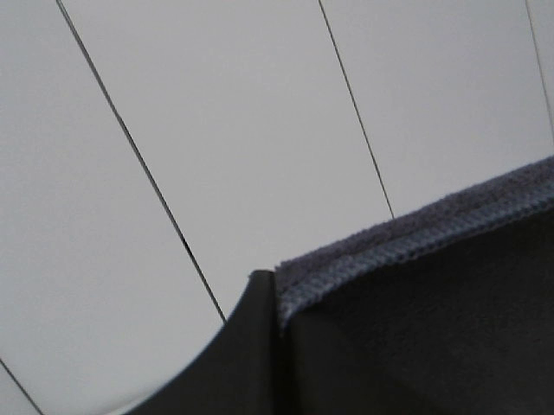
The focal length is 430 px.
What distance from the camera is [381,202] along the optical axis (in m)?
0.899

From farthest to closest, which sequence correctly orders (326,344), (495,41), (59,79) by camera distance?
(495,41) → (59,79) → (326,344)

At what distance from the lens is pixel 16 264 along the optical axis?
74.1 cm

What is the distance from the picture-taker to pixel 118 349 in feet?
2.694

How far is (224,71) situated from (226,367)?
0.737 m

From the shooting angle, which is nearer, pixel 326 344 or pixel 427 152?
pixel 326 344

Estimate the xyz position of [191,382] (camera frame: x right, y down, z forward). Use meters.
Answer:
(-0.013, 0.030, 0.067)

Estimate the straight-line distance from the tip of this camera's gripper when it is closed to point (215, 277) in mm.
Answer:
745

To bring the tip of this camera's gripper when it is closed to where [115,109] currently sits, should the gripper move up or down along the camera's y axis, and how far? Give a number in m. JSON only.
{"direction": "up", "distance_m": 0.167}

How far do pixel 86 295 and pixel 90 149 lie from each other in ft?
0.879

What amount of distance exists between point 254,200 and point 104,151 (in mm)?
283

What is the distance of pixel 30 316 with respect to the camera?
765mm

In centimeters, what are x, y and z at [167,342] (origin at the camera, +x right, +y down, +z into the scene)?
(-21.2, 30.4, 84.6)

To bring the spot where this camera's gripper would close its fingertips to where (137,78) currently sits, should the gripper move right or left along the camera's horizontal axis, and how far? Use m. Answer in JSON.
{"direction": "left", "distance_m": 0.235}

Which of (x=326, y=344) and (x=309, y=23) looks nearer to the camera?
(x=326, y=344)

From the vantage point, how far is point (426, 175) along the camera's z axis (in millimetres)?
914

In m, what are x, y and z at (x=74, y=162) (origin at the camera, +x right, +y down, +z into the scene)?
(-0.341, -0.044, 0.729)

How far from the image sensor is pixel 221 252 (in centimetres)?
83.5

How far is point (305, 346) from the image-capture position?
0.079m

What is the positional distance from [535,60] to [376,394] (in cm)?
106.0

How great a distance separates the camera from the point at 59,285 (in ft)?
2.517

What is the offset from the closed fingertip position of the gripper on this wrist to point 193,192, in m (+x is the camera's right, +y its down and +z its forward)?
(-0.152, -0.025, 0.674)

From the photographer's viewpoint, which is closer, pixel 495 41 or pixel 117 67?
pixel 117 67

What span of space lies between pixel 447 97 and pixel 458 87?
29 millimetres

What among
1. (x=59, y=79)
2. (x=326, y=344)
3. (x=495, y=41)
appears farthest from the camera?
(x=495, y=41)

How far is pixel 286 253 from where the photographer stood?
0.870 m

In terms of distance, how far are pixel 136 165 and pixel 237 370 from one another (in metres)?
0.730
